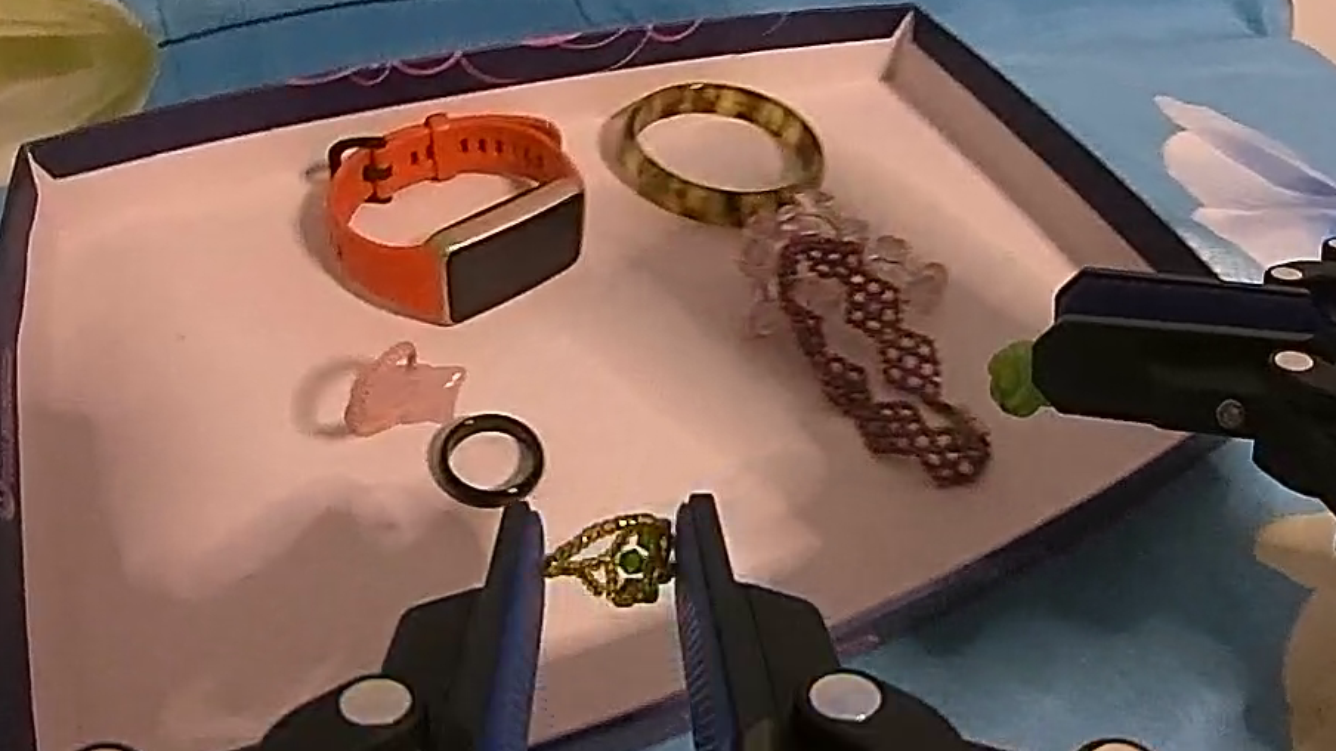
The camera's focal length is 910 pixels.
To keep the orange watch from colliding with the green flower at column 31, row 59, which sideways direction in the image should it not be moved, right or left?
left
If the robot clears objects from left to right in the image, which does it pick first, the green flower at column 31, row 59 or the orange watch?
the green flower
